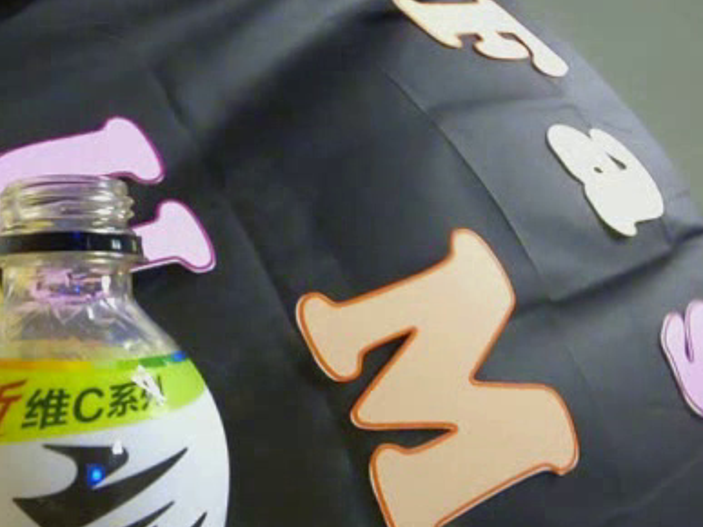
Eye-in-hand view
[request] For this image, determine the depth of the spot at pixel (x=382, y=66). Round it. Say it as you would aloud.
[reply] Ninety-eight centimetres.
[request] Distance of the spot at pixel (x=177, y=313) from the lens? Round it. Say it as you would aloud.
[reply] Seventy-one centimetres.
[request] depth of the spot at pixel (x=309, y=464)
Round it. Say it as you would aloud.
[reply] Sixty-seven centimetres.
